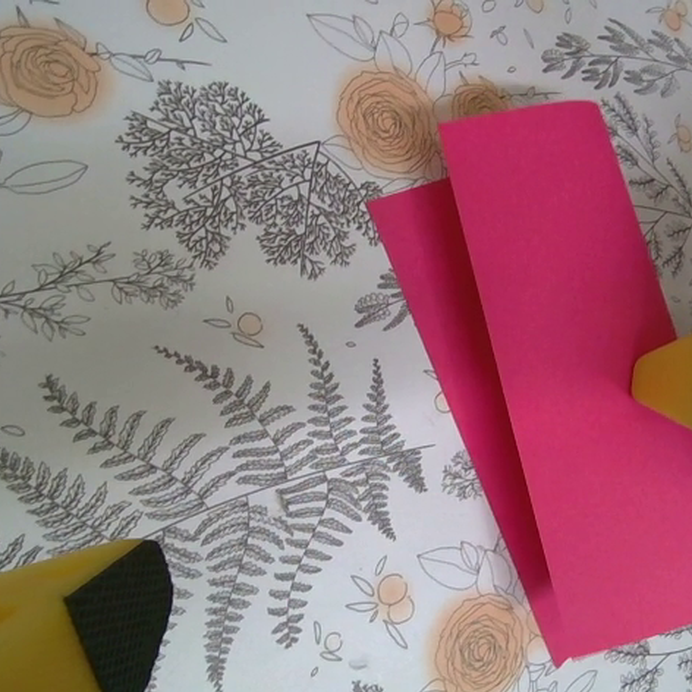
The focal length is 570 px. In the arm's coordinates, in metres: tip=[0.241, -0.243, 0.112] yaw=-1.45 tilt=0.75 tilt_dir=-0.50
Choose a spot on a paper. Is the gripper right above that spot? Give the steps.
Paper: pixel (634, 512)
Spot straight below the gripper: (289, 501)
Gap right in the image ~ 0.116 m
Gap up in the image ~ -0.009 m
Image right, in the arm's axes = (cos(yaw), sin(yaw)) = (cos(-1.45), sin(-1.45)) = (0.121, -0.993)
Image up, in the arm's axes = (-sin(yaw), cos(yaw)) = (0.993, 0.121)
Move = gap right * image right + gap up * image up = 0.116 * (0.121, -0.993) + (-0.009) * (0.993, 0.121) = (0.005, -0.116) m
New position = tip + move = (0.241, -0.243) + (0.005, -0.116) = (0.246, -0.359) m
Length of the move = sqrt(0.005**2 + (-0.116)**2) = 0.116 m
Lined up (within 0.02 m)? 0.116 >= 0.02, so no
